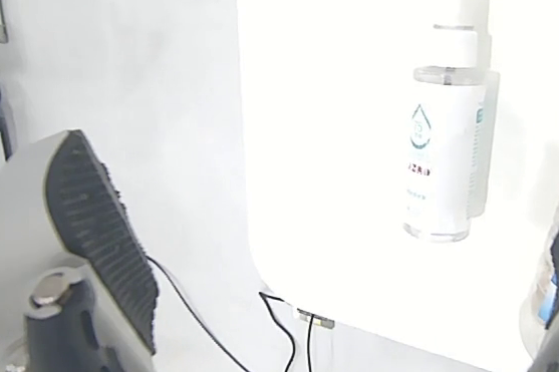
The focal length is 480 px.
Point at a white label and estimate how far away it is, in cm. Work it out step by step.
Position in the image: (445, 111)
Endpoints: (436, 235), (448, 85)
Size in pixels = sqrt((448 - 436)^2 + (235 - 85)^2) = 150 px
Physical size: about 8.1 cm
Distance = focal length * physical size / size in pixels = 480 * 8.1 / 150 = 25.9 cm
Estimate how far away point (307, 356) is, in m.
1.22
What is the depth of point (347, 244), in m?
0.34
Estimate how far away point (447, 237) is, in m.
0.26
